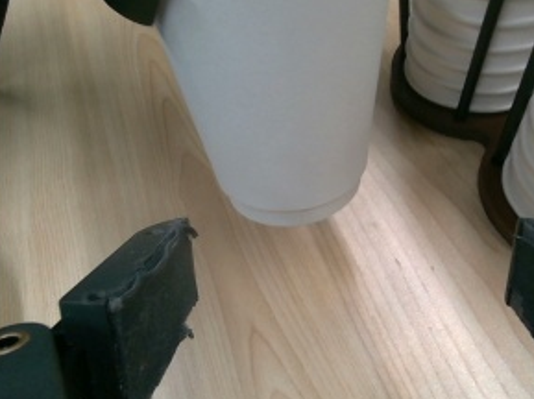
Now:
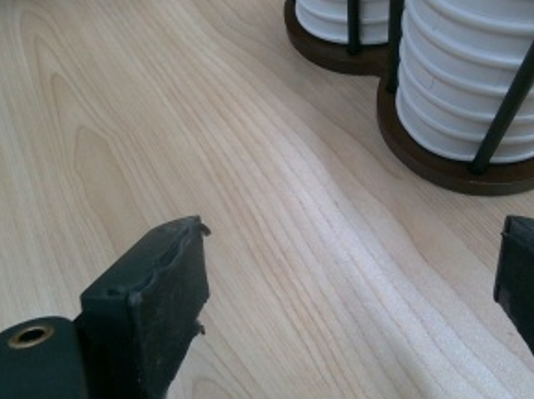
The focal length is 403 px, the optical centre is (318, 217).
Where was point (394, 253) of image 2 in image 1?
[489, 329]
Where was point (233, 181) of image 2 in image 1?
[331, 230]
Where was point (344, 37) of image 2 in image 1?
[454, 102]
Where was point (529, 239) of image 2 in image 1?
on the gripper
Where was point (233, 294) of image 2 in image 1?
[326, 345]
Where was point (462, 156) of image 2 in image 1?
out of view
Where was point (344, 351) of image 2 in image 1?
out of view
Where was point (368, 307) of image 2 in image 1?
[461, 381]
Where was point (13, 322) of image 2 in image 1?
hidden
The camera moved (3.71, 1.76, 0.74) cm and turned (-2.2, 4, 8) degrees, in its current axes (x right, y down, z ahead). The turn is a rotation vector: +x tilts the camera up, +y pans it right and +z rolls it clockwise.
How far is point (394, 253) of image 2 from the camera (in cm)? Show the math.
Same point in image 1: (489, 329)
Lens distortion: small
Without the rotation = (489, 329) rotated by (2.2, -4, -8) degrees = (468, 288)
Disparity in x = 468 - 394 = 74 px
Pixels from centre = 468 - 318 = 150 px
Depth = (focal length * move right - pixels from centre * move ahead) / disparity = (403 * 3.71 - 150 * 0.74) / 74 = (1495.13 - 111) / 74 = 1384.13 / 74 = 18.7 cm
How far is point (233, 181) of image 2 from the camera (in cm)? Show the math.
Same point in image 1: (331, 230)
Lens distortion: small
Without the rotation = (331, 230) rotated by (2.2, -4, -8) degrees = (304, 215)
Disparity in x = 304 - 233 = 71 px
Pixels from centre = 304 - 318 = -14 px
Depth = (focal length * move right - pixels from centre * move ahead) / disparity = (403 * 3.71 - (-14) * 0.74) / 71 = (1495.13 - (-10.36)) / 71 = 1505.49 / 71 = 21.2 cm
